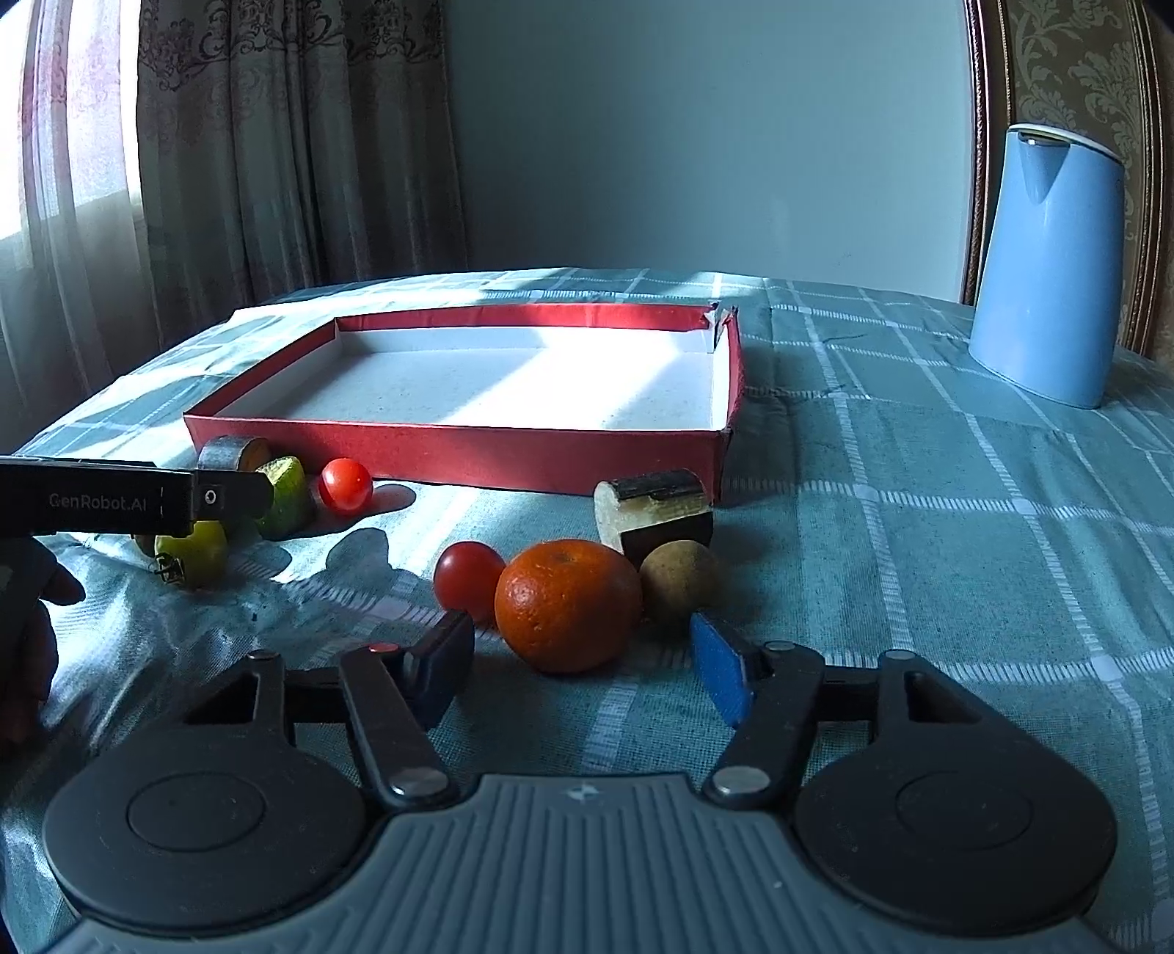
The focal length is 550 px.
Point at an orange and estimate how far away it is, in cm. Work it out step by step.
Location: (569, 604)
Endpoints: (494, 606), (641, 606)
Span in pixels = 641 - 494 = 147 px
Physical span ~ 4.2 cm
Distance = focal length * physical span / span in pixels = 550 * 4.2 / 147 = 15.7 cm
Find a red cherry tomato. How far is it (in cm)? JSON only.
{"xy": [344, 481], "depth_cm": 23.2}
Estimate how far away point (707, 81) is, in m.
0.877
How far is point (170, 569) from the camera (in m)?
0.182
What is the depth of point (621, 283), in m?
0.590
